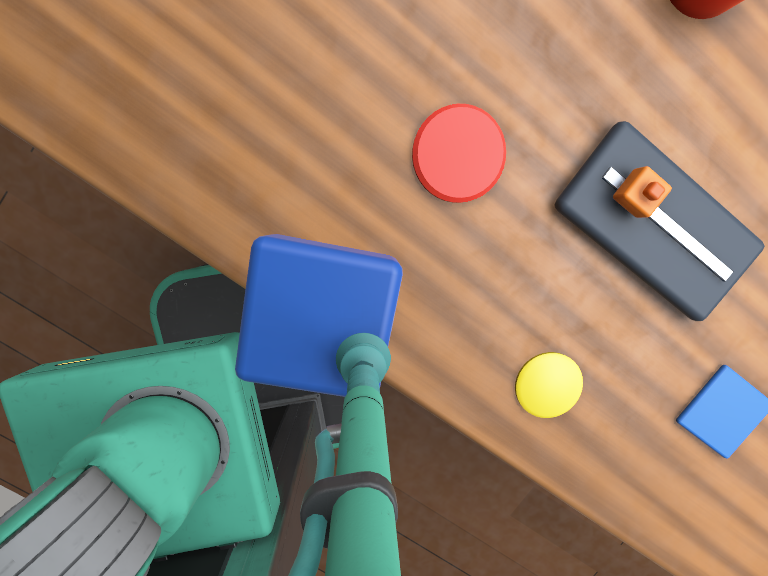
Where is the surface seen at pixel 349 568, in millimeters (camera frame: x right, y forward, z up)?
(-7, 83, -61)

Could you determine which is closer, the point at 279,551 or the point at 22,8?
the point at 22,8

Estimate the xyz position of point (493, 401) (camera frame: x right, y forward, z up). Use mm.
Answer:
(138, 479, -143)

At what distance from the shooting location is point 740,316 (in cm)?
48.2

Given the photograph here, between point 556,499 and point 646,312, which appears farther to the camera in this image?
point 556,499

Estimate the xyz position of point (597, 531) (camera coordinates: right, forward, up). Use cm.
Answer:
(80.6, 143.6, -91.9)

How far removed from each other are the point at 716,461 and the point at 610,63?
530 mm

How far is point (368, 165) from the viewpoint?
0.425 metres

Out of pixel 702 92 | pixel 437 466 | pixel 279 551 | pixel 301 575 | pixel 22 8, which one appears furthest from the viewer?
pixel 437 466

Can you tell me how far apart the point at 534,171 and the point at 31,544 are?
574 millimetres

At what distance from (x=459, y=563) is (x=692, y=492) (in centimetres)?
118.1

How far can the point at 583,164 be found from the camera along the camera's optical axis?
43.3cm

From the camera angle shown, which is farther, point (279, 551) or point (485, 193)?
point (279, 551)

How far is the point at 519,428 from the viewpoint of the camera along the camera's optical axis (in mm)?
488

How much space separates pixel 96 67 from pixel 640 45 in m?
0.585

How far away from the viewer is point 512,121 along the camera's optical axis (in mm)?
428

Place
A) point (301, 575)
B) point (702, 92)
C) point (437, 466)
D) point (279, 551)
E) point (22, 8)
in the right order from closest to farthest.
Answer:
point (301, 575)
point (22, 8)
point (702, 92)
point (279, 551)
point (437, 466)

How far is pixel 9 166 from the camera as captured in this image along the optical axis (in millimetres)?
1114

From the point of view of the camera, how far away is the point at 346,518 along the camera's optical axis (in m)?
0.097

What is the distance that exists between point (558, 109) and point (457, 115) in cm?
11.9

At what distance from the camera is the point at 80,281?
117.7cm

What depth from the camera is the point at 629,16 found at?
418mm

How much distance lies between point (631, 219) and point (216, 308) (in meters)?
0.885
